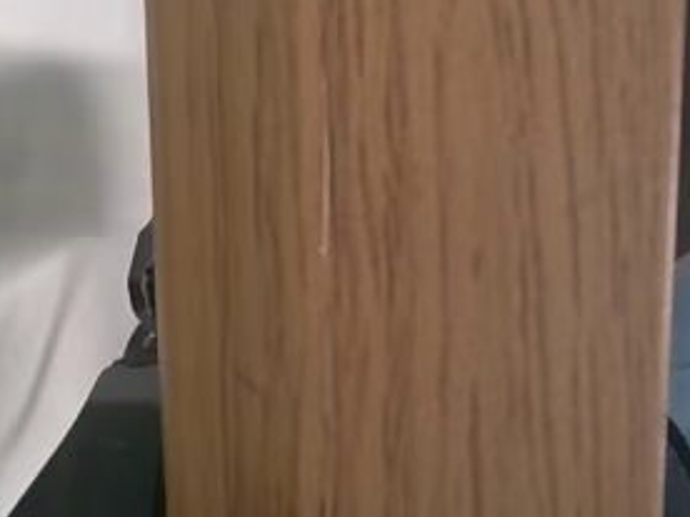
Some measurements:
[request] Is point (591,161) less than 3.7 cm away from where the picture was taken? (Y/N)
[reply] N
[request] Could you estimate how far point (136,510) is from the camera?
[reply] 6 cm
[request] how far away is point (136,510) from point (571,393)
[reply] 3 cm
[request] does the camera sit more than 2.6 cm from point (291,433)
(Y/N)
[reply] Y
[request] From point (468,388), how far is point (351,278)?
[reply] 1 cm
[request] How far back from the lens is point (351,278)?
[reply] 5 cm
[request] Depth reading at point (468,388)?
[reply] 6 cm
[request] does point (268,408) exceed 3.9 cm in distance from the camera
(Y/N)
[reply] Y
